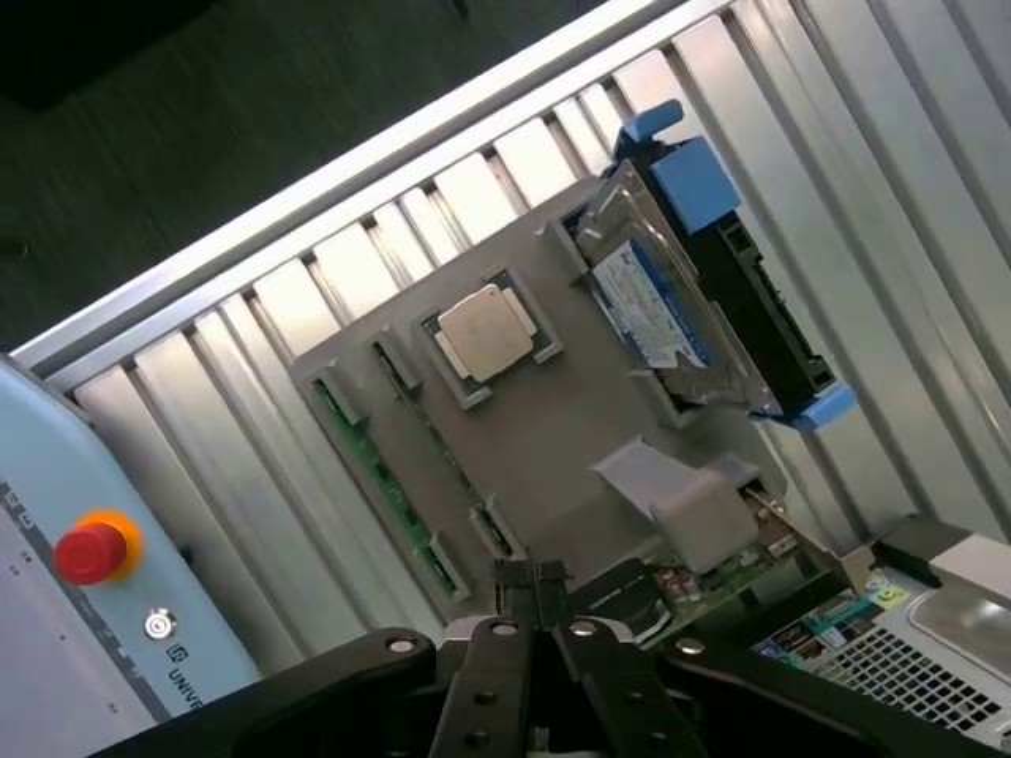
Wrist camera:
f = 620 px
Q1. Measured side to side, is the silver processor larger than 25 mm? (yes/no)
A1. Yes.

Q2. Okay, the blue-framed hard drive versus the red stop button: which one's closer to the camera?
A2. blue-framed hard drive

